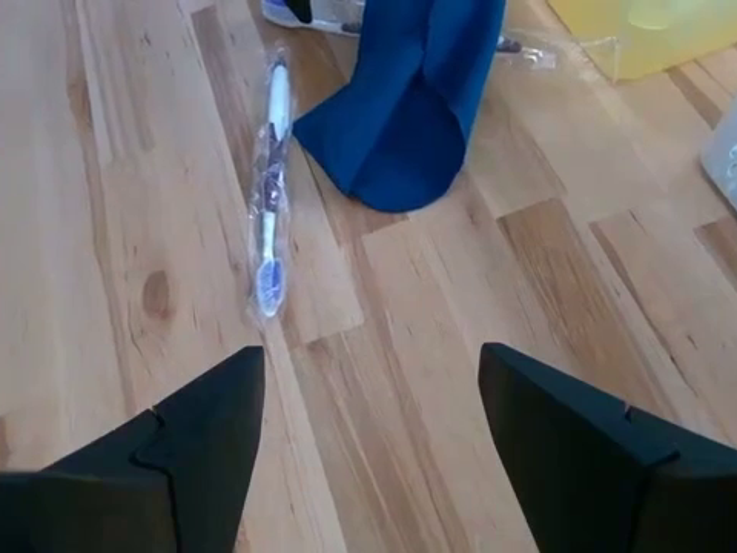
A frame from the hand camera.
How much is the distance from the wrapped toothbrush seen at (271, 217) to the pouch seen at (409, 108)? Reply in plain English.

Going straight from the wrapped toothbrush seen at (271, 217) to the pouch seen at (409, 108) covers 10.5 centimetres.

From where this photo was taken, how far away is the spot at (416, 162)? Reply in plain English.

Seen from the camera, the spot at (416, 162) lies at a depth of 29.8 centimetres.

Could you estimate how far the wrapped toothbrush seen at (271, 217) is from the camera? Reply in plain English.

The wrapped toothbrush seen at (271, 217) sits 29.0 centimetres from the camera.

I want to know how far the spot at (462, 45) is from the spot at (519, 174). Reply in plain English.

Between the spot at (462, 45) and the spot at (519, 174), the distance is 8.5 centimetres.

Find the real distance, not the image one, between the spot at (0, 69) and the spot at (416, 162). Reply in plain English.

The estimated distance from the spot at (416, 162) to the spot at (0, 69) is 34.0 centimetres.

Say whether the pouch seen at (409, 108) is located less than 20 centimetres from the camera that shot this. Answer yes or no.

no

